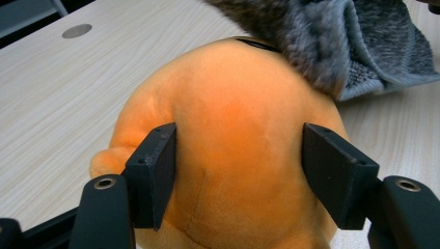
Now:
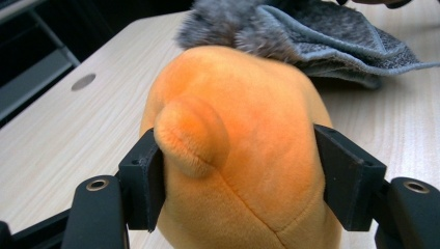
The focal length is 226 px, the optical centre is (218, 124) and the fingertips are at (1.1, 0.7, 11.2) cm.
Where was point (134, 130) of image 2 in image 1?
[131, 92]
